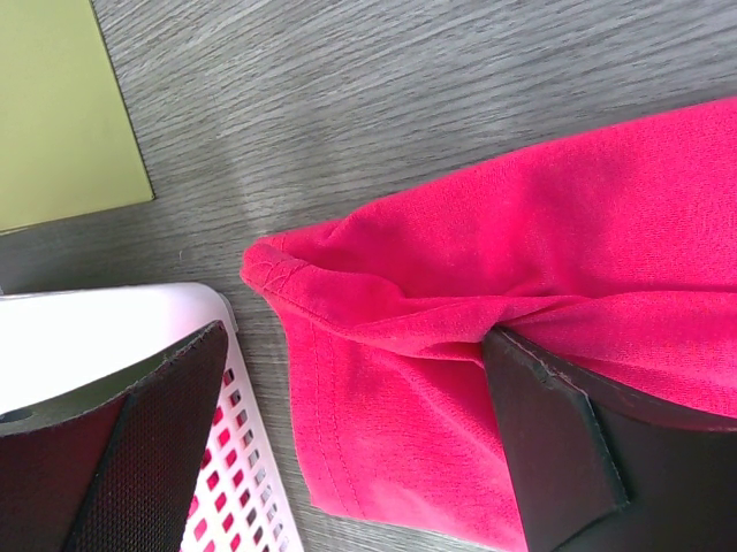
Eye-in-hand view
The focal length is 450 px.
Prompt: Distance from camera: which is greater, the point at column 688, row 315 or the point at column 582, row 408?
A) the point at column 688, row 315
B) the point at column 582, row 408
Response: A)

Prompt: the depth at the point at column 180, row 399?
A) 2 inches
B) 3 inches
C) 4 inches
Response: C)

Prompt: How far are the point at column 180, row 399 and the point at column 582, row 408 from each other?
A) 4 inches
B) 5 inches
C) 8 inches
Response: A)

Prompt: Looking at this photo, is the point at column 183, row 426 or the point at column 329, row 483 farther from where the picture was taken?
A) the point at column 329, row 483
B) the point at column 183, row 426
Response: A)

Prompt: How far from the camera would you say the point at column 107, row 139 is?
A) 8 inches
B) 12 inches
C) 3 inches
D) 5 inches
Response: A)

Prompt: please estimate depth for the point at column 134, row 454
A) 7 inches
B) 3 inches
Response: B)

